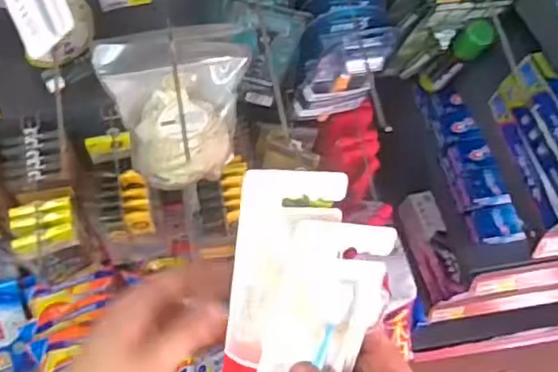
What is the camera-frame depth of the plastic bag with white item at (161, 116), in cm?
69.0
